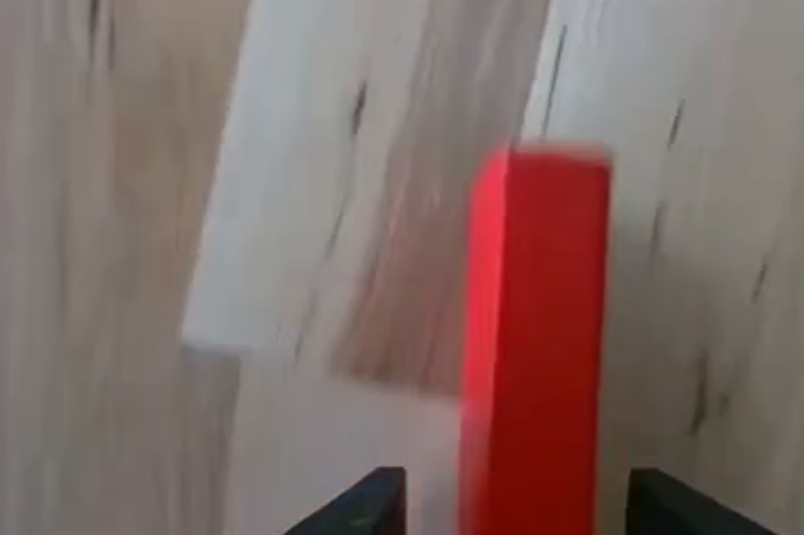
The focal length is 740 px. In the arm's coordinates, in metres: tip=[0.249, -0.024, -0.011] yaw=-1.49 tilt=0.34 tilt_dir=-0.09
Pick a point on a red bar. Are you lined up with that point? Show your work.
Red bar: at (531, 454)
Spot straight below the gripper: (530, 506)
Gap right in the picture: about -0.003 m
Gap up in the picture: about 0.010 m
Picture right, in the arm's axes = (cos(yaw), sin(yaw)) = (cos(-1.49), sin(-1.49)) = (0.081, -0.997)
Picture up, in the arm's axes = (-sin(yaw), cos(yaw)) = (0.997, 0.081)
Move = gap right * picture right + gap up * picture up = -0.003 * (0.081, -0.997) + 0.010 * (0.997, 0.081) = (0.010, 0.004) m
Target = tip + move = (0.249, -0.024) + (0.010, 0.004) = (0.259, -0.020) m
Distance to move = sqrt(0.010^2 + 0.004^2) = 0.011 m
Lined up (within 0.02 m)? 0.011 < 0.02, so yes
